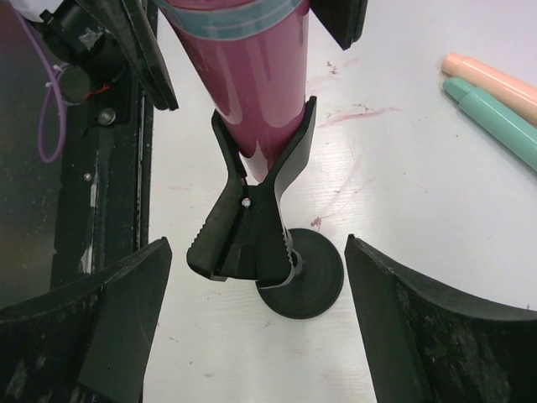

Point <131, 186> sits 486 mm from the camera.
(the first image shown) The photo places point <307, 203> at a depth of 435 mm.
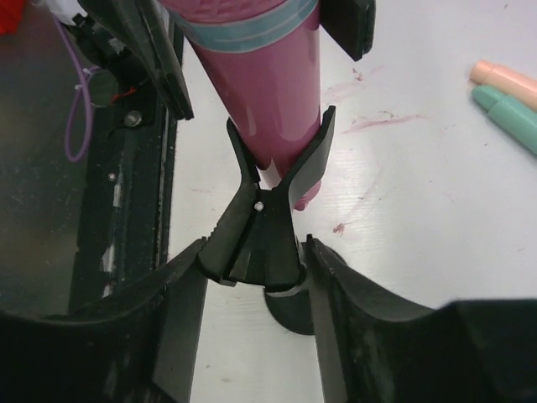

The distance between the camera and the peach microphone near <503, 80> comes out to 410 mm.
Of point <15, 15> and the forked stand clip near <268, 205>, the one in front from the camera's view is the forked stand clip near <268, 205>.
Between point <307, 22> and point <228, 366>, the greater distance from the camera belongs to point <228, 366>.
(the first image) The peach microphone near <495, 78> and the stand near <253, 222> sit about 431 mm from each other.
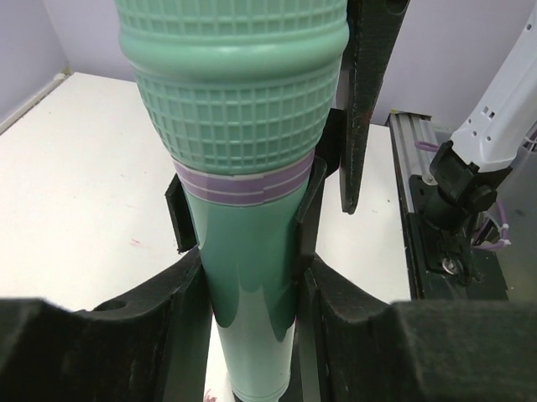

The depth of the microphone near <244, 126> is 64 mm.
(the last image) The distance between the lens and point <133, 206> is 495 mm.
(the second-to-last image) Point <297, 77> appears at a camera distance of 93 mm.
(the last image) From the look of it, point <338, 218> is 523 mm from the camera.
